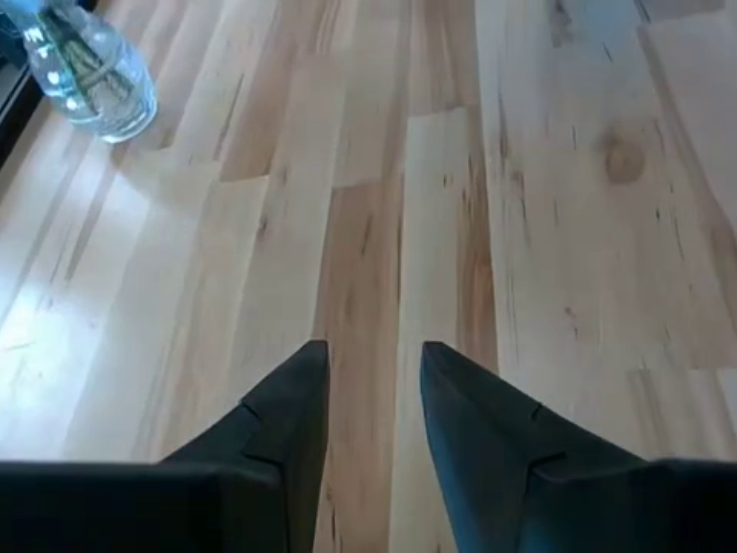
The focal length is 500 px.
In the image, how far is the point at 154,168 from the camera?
1.160ft

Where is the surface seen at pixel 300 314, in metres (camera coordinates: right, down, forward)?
(-0.035, 0.019, 0.254)

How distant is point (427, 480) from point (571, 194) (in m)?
0.151

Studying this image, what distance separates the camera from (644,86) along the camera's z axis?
27.2cm

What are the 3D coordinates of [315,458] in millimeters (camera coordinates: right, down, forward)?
(-9, 30, 82)

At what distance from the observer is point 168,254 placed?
303mm

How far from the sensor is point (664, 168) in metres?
0.243

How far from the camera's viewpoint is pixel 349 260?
263 mm

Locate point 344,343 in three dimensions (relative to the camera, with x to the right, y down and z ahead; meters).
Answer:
(-0.012, 0.032, 0.238)

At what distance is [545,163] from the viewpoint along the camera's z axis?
26.3 cm

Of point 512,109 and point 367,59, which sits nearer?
point 512,109

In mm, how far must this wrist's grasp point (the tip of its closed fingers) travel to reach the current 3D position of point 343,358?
127

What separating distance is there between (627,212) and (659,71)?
0.096m

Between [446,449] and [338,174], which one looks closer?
[446,449]

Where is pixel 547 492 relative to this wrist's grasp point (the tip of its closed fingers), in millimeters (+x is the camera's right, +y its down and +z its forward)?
(18, 4, -52)

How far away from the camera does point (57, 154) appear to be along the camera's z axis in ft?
1.316

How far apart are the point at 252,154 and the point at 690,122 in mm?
248

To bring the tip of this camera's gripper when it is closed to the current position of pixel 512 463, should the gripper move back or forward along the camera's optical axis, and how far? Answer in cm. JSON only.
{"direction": "back", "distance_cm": 4.5}

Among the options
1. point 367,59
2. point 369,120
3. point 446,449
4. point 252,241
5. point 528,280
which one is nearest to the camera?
point 446,449

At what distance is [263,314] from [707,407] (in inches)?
7.65

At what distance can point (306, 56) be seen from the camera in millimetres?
375

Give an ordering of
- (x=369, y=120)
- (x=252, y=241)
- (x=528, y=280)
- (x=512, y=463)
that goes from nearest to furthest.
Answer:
(x=512, y=463)
(x=528, y=280)
(x=252, y=241)
(x=369, y=120)

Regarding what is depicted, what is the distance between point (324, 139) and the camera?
31.9 centimetres

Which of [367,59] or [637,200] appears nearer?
[637,200]

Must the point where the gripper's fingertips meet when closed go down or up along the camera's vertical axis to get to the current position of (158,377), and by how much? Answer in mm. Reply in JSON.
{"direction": "down", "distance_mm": 33}

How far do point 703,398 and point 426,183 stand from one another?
0.159 m

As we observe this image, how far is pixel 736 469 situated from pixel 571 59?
309 mm
